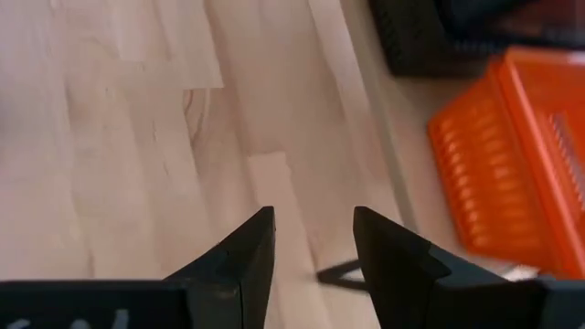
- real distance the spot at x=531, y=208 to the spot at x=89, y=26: 366 mm
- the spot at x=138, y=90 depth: 279 mm
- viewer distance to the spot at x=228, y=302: 48 mm
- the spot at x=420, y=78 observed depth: 209 mm
